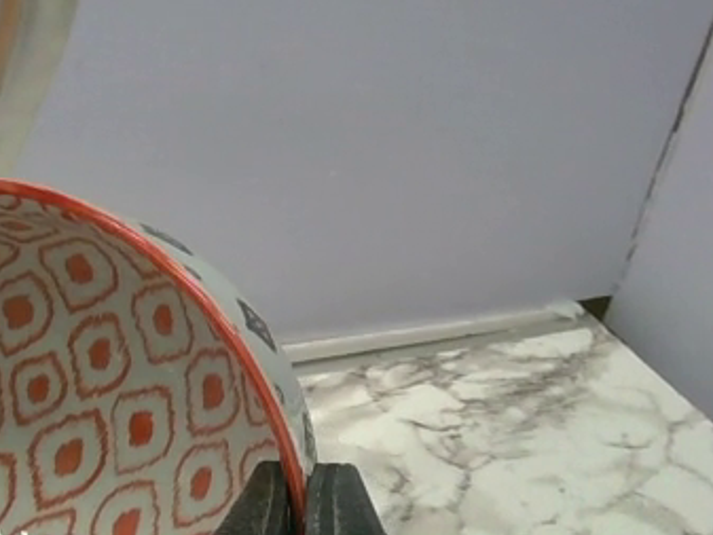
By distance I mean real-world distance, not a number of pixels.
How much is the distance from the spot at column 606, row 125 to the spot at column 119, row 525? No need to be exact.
18 inches
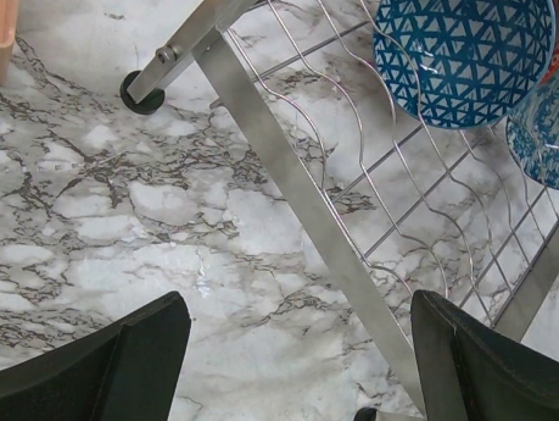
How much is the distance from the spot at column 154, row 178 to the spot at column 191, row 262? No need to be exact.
2 inches
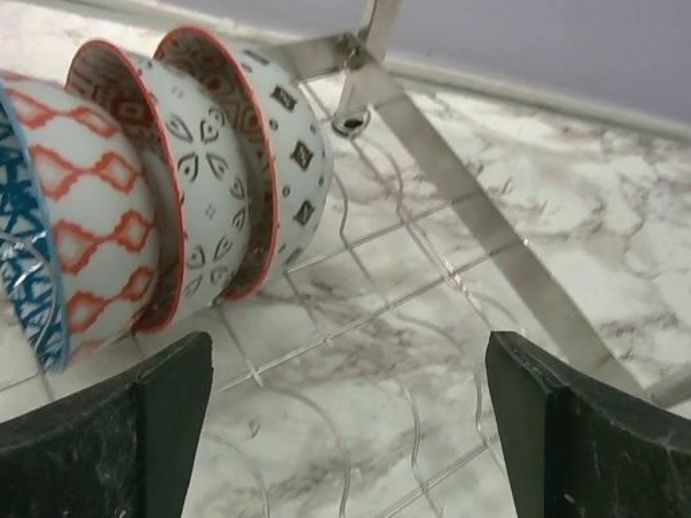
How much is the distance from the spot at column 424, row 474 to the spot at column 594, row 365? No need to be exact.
4 inches
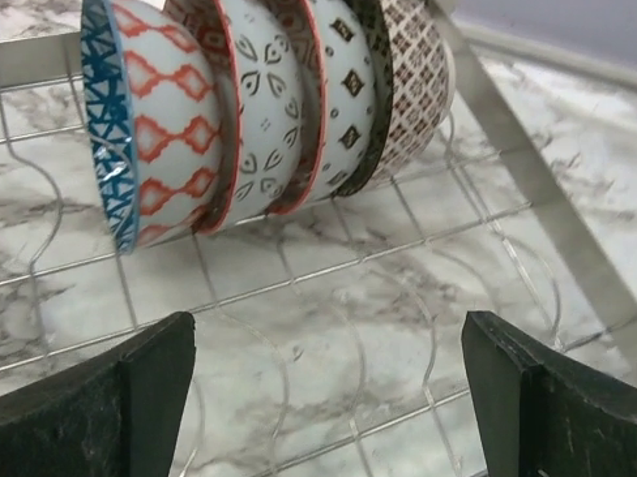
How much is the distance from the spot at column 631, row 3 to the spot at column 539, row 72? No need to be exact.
3 inches
